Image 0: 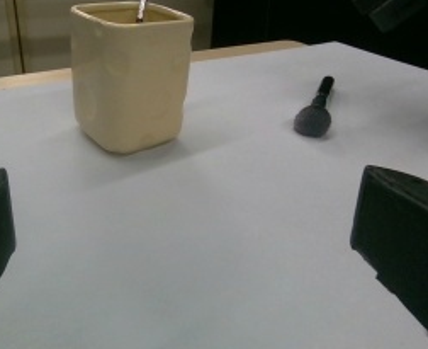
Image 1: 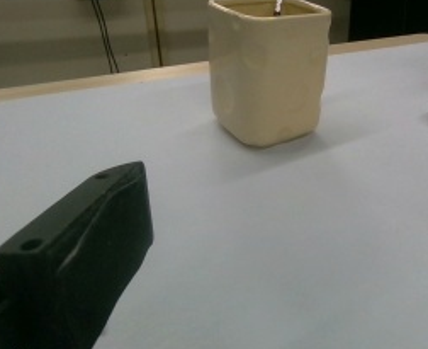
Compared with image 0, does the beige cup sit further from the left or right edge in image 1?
Left.
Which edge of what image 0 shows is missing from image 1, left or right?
Right.
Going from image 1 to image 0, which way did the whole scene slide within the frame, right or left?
Left.
